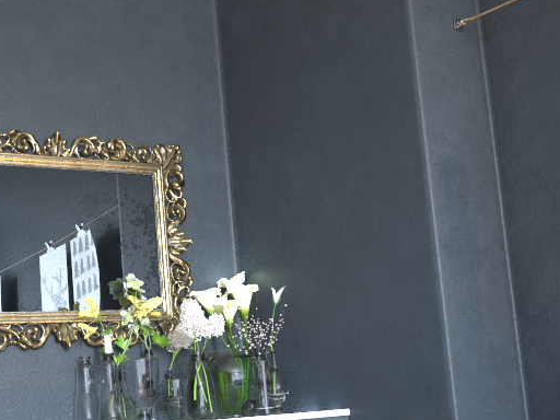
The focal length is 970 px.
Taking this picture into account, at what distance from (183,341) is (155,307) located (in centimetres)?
18

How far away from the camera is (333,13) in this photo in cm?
340

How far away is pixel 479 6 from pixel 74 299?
1686 millimetres

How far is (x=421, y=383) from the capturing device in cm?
295

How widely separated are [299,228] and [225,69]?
0.83 m

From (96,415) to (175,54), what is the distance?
147 cm

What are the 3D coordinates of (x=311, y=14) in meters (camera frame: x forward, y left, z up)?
(3.50, -0.11, 0.69)

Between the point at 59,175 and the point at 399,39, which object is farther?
the point at 59,175

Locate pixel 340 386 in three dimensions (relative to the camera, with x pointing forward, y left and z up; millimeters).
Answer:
(3266, -205, -597)

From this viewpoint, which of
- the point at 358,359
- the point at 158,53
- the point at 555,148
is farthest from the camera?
the point at 158,53

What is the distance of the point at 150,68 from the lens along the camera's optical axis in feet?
12.5

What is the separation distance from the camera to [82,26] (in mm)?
3667

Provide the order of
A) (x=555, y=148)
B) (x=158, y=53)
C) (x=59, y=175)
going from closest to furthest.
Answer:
(x=555, y=148), (x=59, y=175), (x=158, y=53)

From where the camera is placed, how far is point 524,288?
3.04 metres

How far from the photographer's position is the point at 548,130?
2.99m

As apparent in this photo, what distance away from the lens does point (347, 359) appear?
324cm

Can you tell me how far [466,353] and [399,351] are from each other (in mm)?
223

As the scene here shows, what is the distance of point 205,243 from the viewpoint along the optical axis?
3767mm

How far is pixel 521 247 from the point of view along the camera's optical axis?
3055 mm

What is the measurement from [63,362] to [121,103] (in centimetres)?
102

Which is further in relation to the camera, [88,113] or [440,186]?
[88,113]

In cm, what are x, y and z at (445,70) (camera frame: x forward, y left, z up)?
(311, -52, 43)

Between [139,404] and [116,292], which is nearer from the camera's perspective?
[139,404]
